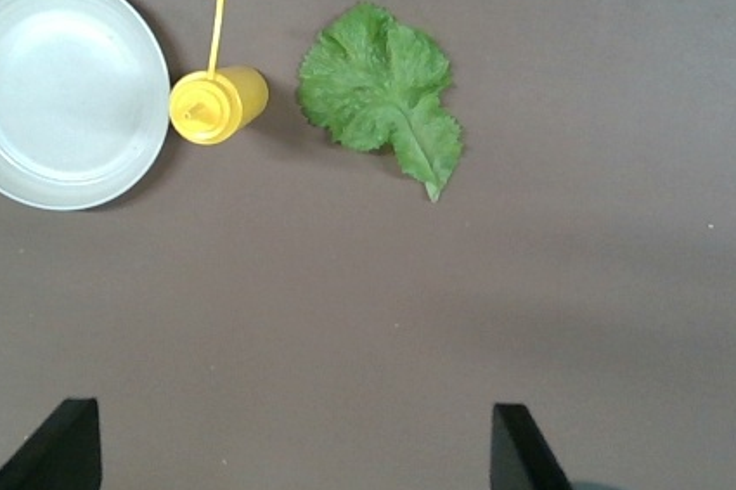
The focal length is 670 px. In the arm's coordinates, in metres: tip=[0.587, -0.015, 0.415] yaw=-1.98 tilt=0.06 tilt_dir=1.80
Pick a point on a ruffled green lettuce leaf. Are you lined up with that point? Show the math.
Ruffled green lettuce leaf: pixel (381, 90)
Where the gripper would land: (353, 169)
Gap right in the picture ~ 0.025 m
Gap up in the picture ~ 0.066 m
Picture right, in the arm's axes = (cos(yaw), sin(yaw)) = (cos(-1.98), sin(-1.98)) = (-0.398, -0.917)
Picture up, in the arm's axes = (-sin(yaw), cos(yaw)) = (0.917, -0.398)
Move = gap right * picture right + gap up * picture up = 0.025 * (-0.398, -0.917) + 0.066 * (0.917, -0.398) = (0.051, -0.049) m
Goal = tip + move = (0.587, -0.015) + (0.051, -0.049) = (0.638, -0.064) m
Distance to move = sqrt(0.051**2 + (-0.049)**2) = 0.071 m
Lined up (within 0.02 m)? 0.071 >= 0.02, so no
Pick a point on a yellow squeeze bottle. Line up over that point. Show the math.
Yellow squeeze bottle: pixel (217, 103)
Where the gripper would land: (353, 169)
Gap right in the picture ~ -0.078 m
Gap up in the picture ~ 0.065 m
Picture right, in the arm's axes = (cos(yaw), sin(yaw)) = (cos(-1.98), sin(-1.98)) = (-0.398, -0.917)
Picture up, in the arm's axes = (-sin(yaw), cos(yaw)) = (0.917, -0.398)
Move = gap right * picture right + gap up * picture up = -0.078 * (-0.398, -0.917) + 0.065 * (0.917, -0.398) = (0.091, 0.046) m
Goal = tip + move = (0.587, -0.015) + (0.091, 0.046) = (0.678, 0.031) m
Distance to move = sqrt(0.091**2 + 0.046**2) = 0.102 m
Lined up before moving (within 0.02 m)? 0.102 >= 0.02, so no
